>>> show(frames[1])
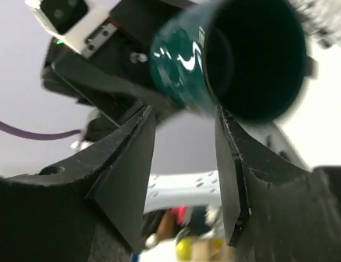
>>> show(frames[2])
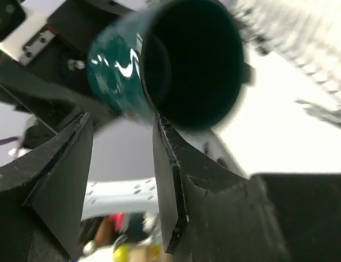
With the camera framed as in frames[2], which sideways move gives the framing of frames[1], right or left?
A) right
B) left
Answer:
B
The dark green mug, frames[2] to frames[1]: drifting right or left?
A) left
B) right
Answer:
B
